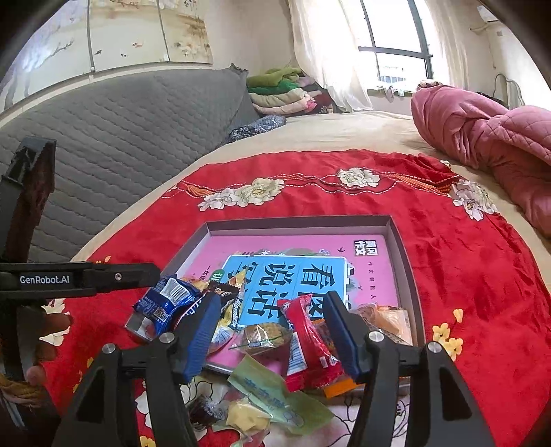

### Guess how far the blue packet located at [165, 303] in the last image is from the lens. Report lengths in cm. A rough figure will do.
Approximately 17 centimeters

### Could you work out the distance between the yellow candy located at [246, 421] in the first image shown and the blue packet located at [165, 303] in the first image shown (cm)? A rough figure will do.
Approximately 13 centimeters

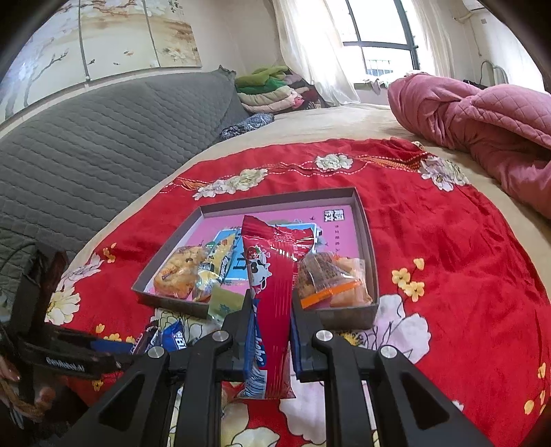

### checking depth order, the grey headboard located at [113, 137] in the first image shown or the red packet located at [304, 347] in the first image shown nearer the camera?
The red packet

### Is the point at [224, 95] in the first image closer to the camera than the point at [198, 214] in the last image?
No

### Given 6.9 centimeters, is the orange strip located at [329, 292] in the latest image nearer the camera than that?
No

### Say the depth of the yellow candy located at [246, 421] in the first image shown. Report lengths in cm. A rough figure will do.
Approximately 11 centimeters

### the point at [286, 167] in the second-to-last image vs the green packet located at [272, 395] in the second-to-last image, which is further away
The point at [286, 167] in the second-to-last image

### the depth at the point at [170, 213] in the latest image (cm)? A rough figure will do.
Approximately 48 centimeters

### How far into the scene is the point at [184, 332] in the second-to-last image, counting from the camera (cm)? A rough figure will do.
Approximately 8 centimeters

